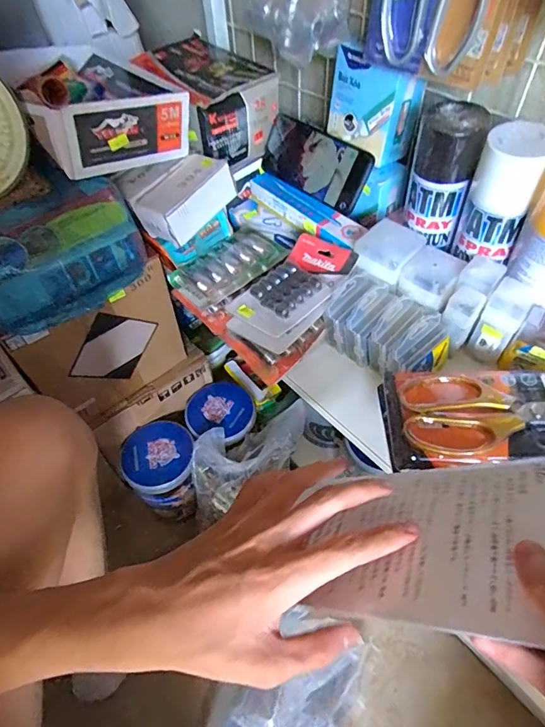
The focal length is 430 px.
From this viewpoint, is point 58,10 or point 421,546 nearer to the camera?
point 421,546

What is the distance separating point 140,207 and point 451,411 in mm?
416

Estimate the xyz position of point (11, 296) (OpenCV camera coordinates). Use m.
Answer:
(-0.277, -0.071, 0.461)

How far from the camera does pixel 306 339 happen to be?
49.1cm

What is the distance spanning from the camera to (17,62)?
1.815 feet

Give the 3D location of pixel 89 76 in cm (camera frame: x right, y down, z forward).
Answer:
(-24.4, -38.2, 57.8)

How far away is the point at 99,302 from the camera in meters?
0.52

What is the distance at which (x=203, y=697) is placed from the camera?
60.4 cm

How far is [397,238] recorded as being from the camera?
489mm

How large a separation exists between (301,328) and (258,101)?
32.1 cm

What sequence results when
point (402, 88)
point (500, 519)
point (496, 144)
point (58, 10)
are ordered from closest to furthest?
point (500, 519) → point (496, 144) → point (402, 88) → point (58, 10)

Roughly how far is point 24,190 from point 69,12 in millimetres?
328

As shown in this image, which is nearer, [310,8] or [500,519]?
[500,519]

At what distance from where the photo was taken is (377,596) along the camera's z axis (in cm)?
25.6

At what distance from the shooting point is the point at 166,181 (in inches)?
20.88

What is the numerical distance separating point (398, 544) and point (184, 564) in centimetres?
13.1

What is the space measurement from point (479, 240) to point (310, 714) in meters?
0.63

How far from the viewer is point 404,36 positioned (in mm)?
419

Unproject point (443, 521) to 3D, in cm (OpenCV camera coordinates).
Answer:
(10.6, 9.8, 27.0)

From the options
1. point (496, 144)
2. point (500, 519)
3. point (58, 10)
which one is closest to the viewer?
point (500, 519)

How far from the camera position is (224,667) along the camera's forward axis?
23.9 centimetres

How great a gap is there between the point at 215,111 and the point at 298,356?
0.32 m

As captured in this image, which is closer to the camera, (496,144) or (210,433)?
(496,144)
